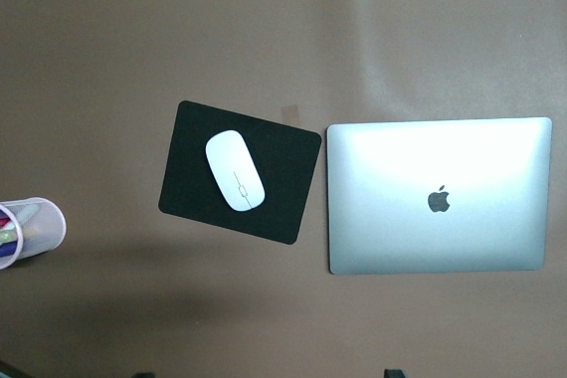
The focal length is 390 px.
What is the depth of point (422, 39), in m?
0.51
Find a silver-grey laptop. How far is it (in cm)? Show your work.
Pixel: (447, 195)
Endpoints: (329, 199), (547, 193)
Span in pixels = sqrt((547 - 329)**2 + (199 - 193)**2) = 218 px
Real span ~ 30.3 cm
Distance from the camera = focal length * real span / span in pixels = 390 * 30.3 / 218 = 54.2 cm
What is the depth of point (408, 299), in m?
0.56
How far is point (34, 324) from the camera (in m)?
0.60
